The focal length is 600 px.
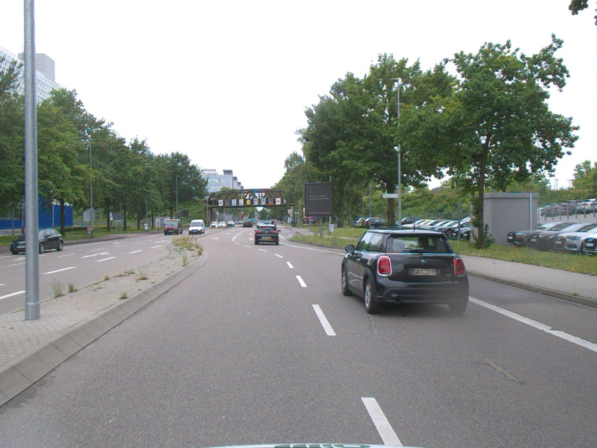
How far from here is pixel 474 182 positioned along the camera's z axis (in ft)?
93.2

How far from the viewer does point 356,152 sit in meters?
52.6

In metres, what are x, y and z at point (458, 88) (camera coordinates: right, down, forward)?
(7.41, -5.99, 28.02)

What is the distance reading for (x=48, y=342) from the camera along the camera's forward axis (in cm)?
645

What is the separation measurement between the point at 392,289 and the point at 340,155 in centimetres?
3424

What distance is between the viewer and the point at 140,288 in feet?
38.6

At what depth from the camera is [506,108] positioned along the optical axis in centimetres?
2564

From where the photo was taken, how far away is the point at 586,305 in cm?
1137

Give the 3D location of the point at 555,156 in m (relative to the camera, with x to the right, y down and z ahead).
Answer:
(10.67, -2.67, 25.17)

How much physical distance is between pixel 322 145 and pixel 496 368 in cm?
3956

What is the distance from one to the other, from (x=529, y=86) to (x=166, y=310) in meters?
19.9

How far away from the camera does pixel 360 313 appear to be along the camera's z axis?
33.4 ft

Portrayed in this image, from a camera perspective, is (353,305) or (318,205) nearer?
(353,305)

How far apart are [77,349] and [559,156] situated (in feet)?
78.1

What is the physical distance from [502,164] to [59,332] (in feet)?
71.4

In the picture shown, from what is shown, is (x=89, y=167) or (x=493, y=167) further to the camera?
(x=89, y=167)

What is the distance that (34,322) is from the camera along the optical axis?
788 cm

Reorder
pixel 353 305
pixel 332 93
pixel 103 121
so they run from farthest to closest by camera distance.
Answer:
pixel 103 121 > pixel 332 93 > pixel 353 305

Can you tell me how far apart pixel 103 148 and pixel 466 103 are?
52.6 m

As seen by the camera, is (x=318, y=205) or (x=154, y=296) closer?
(x=154, y=296)

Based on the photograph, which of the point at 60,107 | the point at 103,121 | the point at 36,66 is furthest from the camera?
the point at 103,121

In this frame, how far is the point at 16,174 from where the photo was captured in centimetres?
5466

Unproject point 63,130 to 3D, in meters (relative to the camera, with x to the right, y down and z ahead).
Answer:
(-23.61, -8.95, 60.13)
